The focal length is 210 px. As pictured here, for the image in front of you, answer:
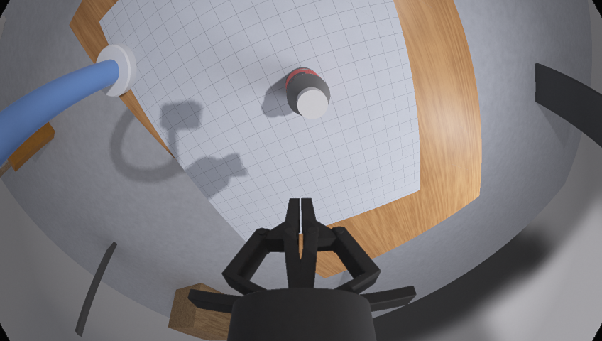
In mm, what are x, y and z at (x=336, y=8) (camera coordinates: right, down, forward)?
(49, -222, 225)

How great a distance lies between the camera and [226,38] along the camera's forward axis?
237mm

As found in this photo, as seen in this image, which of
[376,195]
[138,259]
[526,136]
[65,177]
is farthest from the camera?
[138,259]

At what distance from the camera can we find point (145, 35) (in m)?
0.208

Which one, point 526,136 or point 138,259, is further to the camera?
point 138,259

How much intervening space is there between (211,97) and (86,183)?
1773mm

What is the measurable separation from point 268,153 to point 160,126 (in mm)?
199

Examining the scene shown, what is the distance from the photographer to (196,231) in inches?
54.43

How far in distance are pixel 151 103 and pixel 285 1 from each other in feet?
0.847

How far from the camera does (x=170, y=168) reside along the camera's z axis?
106.2cm

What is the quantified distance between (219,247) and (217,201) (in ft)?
4.359

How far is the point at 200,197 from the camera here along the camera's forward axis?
1204mm

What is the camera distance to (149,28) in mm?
203

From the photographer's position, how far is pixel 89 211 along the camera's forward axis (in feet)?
3.977

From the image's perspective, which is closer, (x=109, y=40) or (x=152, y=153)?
(x=109, y=40)

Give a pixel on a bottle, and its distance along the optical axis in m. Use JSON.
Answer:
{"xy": [307, 93], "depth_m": 0.189}

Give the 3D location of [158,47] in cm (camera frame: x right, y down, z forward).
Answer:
(-21.2, -18.4, 22.4)

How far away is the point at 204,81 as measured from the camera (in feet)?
0.879
